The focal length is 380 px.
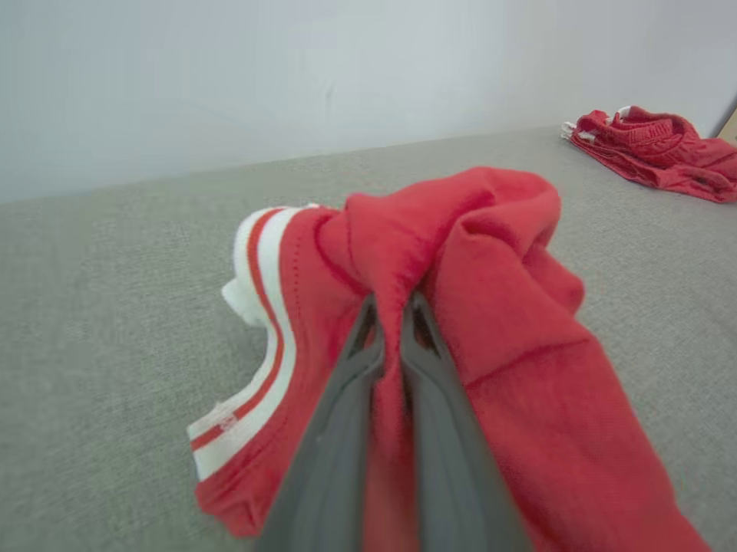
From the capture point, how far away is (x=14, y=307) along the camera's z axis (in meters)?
0.160

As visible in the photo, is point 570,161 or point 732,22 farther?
point 732,22

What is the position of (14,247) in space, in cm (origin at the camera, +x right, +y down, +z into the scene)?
(-18.0, -1.5, 19.0)

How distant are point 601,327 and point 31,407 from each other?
24.5cm

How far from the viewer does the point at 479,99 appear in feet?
1.759

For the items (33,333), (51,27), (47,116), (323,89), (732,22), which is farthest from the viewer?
(732,22)

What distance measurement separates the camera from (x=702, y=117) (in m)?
0.872

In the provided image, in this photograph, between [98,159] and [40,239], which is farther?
[98,159]

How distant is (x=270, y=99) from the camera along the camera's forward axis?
0.403 metres

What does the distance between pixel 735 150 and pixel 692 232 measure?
138 mm

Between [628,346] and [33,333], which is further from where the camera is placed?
[628,346]

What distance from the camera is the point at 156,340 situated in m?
0.155

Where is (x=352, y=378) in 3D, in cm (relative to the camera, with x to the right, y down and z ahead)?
(-0.3, 2.0, 7.5)

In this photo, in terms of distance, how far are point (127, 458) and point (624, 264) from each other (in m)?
0.272

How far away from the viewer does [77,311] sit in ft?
0.530

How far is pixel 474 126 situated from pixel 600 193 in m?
0.313

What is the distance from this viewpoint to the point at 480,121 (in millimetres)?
566

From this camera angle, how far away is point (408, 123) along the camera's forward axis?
50.6cm

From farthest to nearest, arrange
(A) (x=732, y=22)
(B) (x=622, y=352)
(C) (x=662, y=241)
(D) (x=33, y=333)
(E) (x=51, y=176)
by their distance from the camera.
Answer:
(A) (x=732, y=22) > (E) (x=51, y=176) > (C) (x=662, y=241) > (B) (x=622, y=352) > (D) (x=33, y=333)

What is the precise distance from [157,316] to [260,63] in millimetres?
317

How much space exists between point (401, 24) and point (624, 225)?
0.329 meters

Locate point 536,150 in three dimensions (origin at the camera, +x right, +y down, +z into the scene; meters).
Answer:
(0.166, -0.125, 0.362)

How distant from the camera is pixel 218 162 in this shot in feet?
1.382
